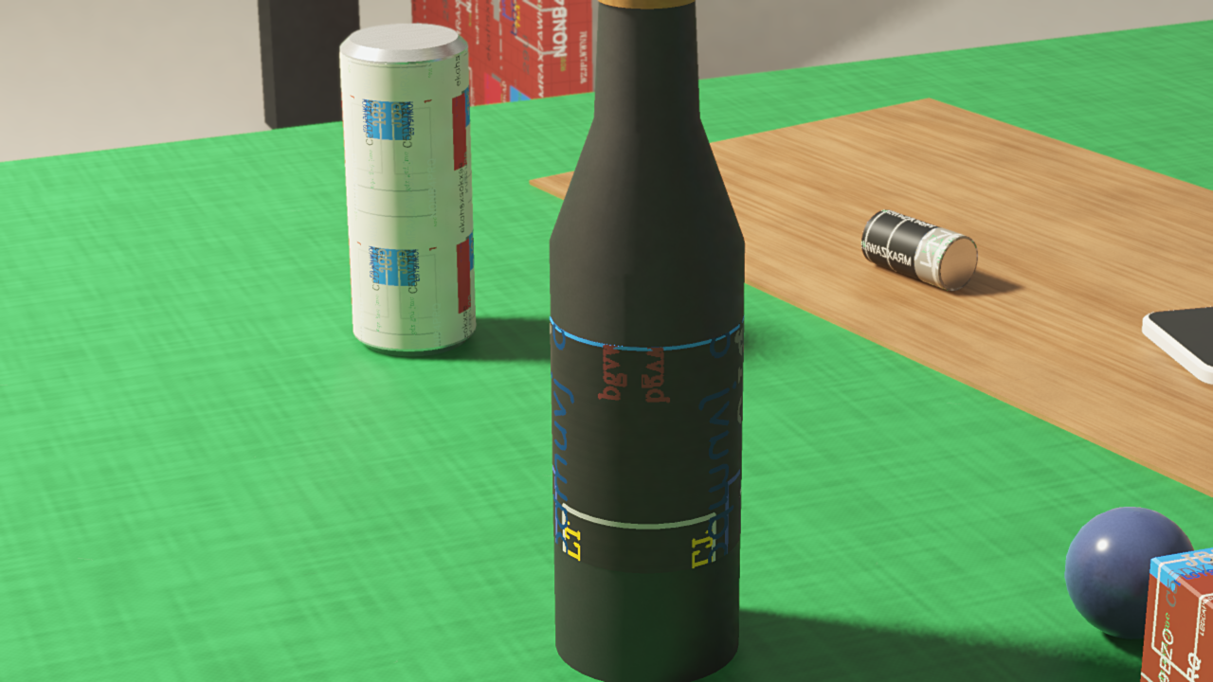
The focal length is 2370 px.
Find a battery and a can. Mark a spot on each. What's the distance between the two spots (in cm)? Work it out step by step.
Battery: at (919, 250), depth: about 107.3 cm
Can: at (409, 188), depth: about 97.9 cm
Offset across the image: about 22.4 cm
Depth offset = 107.3 - 97.9 = 9.4 cm
Straight-line distance = sqrt(offset across the image^2 + depth offset^2) = sqrt(22.4^2 + 9.4^2) = 24.3 cm
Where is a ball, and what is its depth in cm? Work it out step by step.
Location: (1119, 566)
Edge pixels: (1089, 621), (1153, 511)
Size in pixels = sqrt((1153 - 1089)^2 + (621 - 511)^2) = 127 px
Actual size: about 4.1 cm
Depth = focal length * actual size / size in pixels = 2370 * 4.1 / 127 = 76.5 cm
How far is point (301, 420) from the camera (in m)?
0.948
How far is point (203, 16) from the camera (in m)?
4.429
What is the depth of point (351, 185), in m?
0.993
